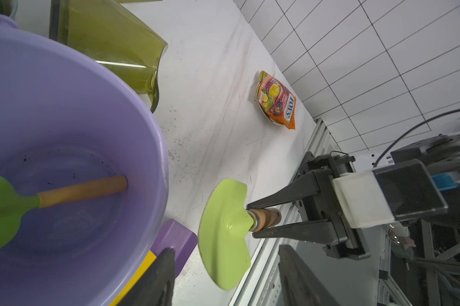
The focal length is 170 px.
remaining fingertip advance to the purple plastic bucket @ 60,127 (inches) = 5.8
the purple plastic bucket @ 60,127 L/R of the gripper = left
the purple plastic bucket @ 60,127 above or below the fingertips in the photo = above
